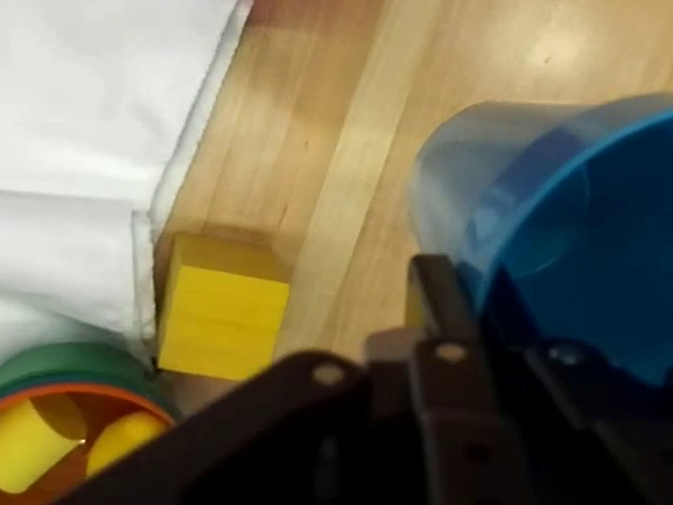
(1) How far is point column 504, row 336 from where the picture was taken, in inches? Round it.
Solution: Somewhere near 6 inches.
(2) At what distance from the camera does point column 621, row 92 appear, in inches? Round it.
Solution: Around 17 inches.
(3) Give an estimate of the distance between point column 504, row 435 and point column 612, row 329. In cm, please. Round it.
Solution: approx 13 centimetres
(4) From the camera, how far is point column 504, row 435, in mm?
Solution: It's roughly 103 millimetres from the lens.
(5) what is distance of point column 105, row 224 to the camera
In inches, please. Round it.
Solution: 15 inches, roughly.
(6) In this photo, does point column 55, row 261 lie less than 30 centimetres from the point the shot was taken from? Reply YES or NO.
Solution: NO
